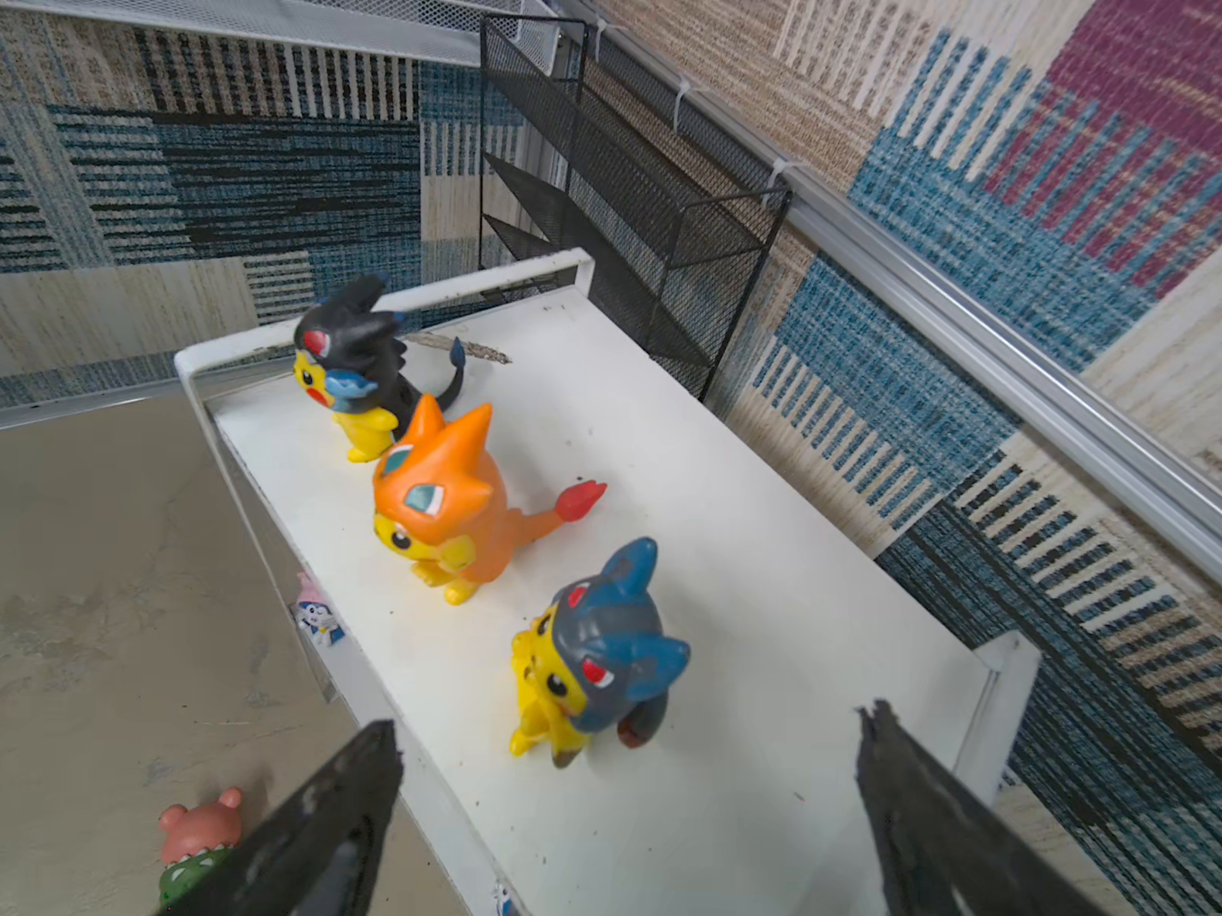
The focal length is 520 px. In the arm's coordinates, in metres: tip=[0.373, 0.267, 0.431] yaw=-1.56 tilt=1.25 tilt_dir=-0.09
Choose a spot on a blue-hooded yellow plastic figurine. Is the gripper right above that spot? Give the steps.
Blue-hooded yellow plastic figurine: pixel (599, 665)
Spot straight below the gripper: (541, 846)
Offset right in the picture ≈ 0.001 m
Offset up in the picture ≈ 0.026 m
Picture right, in the arm's axes = (cos(yaw), sin(yaw)) = (cos(-1.56), sin(-1.56)) = (0.011, -1.000)
Picture up, in the arm's axes = (-sin(yaw), cos(yaw)) = (1.000, 0.011)
Move = offset right × picture right + offset up × picture up = 0.001 × (0.011, -1.000) + 0.026 × (1.000, 0.011) = (0.026, -0.001) m
New position = tip + move = (0.373, 0.267) + (0.026, -0.001) = (0.399, 0.266) m
Distance to move = √(0.026² + (-0.001)²) = 0.026 m
Lined up (within 0.02 m)? 0.026 ≥ 0.02, so no
